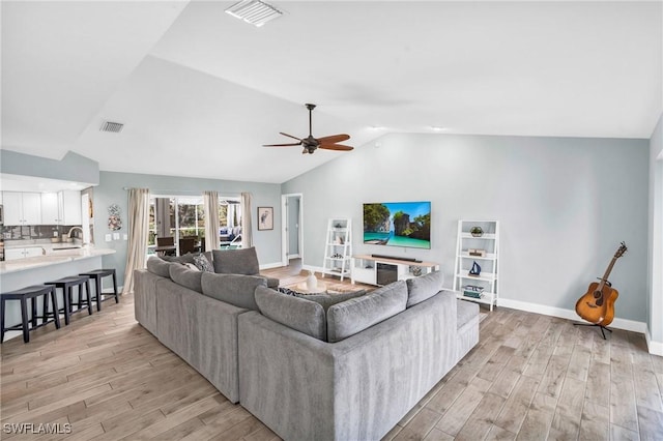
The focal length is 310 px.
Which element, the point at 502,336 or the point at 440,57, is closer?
the point at 440,57

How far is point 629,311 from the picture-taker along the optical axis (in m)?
4.22

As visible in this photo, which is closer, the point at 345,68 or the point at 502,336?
the point at 345,68

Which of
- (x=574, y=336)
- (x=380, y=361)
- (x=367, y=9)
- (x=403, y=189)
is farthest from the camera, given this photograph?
(x=403, y=189)

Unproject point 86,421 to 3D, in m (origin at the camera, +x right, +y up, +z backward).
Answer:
(-1.91, -1.57, -2.45)

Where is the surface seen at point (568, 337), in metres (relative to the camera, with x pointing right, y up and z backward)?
(3.01, -1.49, -4.00)

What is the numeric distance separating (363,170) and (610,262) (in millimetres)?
4613

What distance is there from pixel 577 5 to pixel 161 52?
3.16 m

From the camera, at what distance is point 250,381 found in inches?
96.3

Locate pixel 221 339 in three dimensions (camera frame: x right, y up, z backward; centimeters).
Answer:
(-96, -103, -274)

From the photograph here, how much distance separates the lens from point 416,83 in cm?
291

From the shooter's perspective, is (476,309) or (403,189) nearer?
(476,309)

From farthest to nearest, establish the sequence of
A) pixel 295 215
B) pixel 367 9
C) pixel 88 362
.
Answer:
pixel 295 215
pixel 88 362
pixel 367 9

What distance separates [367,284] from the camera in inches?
271

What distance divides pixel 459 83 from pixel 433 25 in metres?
1.03

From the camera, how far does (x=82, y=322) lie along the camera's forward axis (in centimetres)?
457

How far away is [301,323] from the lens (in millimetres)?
2156

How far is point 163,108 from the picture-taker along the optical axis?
14.1 feet

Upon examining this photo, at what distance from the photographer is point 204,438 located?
2248 mm

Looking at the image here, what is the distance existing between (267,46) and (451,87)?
5.45 ft

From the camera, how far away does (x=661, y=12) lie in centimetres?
148

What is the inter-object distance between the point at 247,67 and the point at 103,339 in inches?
148

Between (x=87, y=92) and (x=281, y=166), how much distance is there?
17.7 ft
